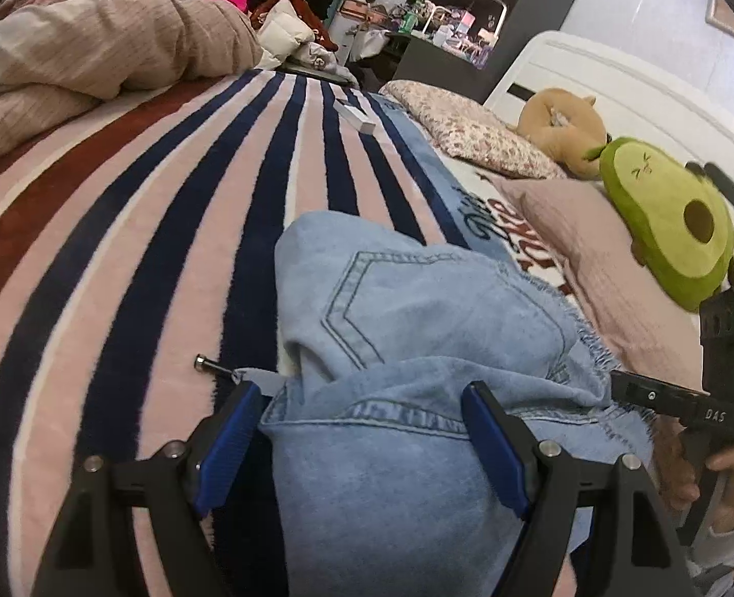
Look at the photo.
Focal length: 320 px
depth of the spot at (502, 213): 0.450 m
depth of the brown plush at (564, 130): 0.634 m
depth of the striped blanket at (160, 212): 0.200 m
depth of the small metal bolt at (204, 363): 0.139 m
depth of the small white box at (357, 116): 0.522 m
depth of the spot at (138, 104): 0.327 m
